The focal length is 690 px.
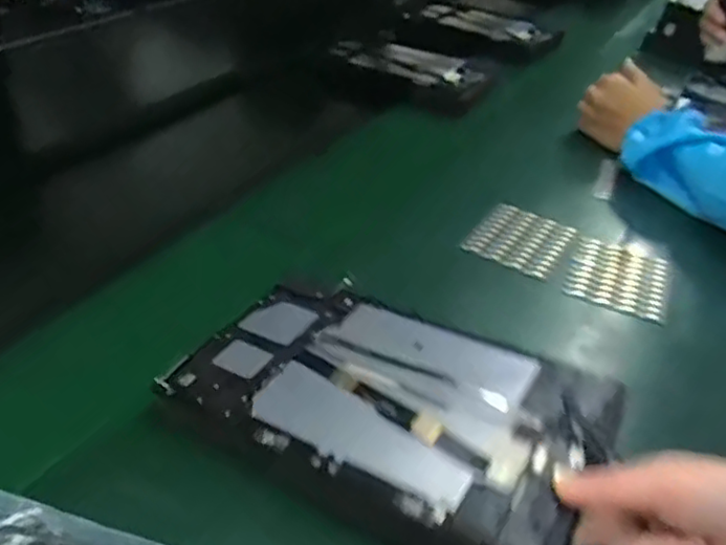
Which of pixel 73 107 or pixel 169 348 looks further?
pixel 73 107

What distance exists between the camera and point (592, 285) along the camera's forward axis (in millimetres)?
589

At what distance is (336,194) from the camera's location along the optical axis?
105.0cm

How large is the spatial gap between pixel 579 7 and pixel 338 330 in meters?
1.148

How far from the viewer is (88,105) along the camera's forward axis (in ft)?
4.865

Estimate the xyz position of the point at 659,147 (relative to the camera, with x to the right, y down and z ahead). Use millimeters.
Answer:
(307, -130, 714)

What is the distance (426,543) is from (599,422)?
12.2cm

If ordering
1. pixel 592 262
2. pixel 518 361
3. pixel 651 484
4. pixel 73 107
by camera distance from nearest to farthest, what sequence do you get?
pixel 651 484
pixel 518 361
pixel 592 262
pixel 73 107

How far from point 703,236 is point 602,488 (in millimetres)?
421

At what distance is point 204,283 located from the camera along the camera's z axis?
0.661m

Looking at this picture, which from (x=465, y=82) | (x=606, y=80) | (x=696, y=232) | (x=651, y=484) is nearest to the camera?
(x=651, y=484)

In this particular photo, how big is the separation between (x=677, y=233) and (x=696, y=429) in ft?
0.857

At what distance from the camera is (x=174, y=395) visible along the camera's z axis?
0.411m

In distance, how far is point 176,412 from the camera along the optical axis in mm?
415

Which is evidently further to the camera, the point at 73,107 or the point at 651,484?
the point at 73,107

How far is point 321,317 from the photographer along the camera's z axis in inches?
18.81

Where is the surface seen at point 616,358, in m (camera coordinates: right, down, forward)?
(0.186, 0.063, 0.506)

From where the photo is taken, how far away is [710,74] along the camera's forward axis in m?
1.015

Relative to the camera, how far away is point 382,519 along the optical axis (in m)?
0.343

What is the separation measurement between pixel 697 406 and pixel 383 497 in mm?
256

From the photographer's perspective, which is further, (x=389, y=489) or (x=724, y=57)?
(x=724, y=57)

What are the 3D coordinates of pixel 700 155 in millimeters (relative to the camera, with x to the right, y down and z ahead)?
(333, -115, 681)

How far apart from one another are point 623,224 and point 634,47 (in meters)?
0.514
